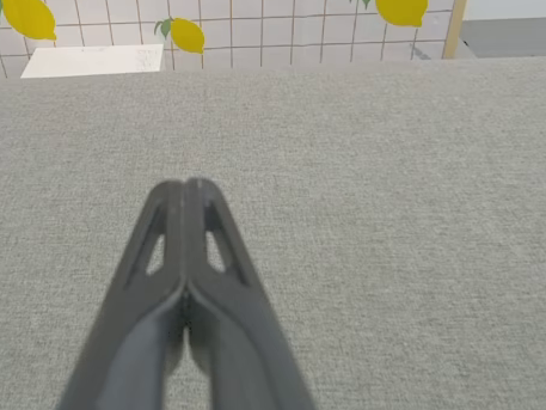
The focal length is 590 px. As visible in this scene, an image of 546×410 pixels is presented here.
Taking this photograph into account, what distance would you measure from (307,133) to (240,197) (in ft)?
0.252

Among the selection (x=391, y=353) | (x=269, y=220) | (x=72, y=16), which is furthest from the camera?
(x=72, y=16)

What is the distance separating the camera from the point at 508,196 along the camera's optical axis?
330mm

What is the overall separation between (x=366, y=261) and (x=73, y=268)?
140mm

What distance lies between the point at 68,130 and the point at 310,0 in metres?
0.648

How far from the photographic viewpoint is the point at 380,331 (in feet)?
0.855

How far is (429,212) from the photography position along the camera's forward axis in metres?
0.317

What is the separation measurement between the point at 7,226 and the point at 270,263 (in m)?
0.141

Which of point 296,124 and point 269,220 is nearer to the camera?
point 269,220

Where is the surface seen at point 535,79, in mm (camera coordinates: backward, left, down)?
(-445, -184, -91)

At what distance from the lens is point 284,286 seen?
0.902ft

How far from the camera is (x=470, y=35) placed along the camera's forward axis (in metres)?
1.191

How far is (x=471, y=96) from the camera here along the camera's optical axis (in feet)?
1.368

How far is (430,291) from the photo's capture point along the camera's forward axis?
0.279 meters

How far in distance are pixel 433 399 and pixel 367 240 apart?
0.272ft

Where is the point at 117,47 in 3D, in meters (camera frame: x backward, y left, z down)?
(-0.933, 0.259, -0.267)

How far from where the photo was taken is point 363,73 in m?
0.449

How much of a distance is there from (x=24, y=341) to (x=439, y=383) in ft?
0.563

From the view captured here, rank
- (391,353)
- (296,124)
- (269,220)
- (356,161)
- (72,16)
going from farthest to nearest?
1. (72,16)
2. (296,124)
3. (356,161)
4. (269,220)
5. (391,353)

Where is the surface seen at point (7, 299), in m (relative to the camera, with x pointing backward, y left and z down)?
(-0.260, 0.124, 0.045)

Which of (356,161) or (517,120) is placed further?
(517,120)

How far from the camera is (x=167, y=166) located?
1.110ft

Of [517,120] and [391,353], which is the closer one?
[391,353]
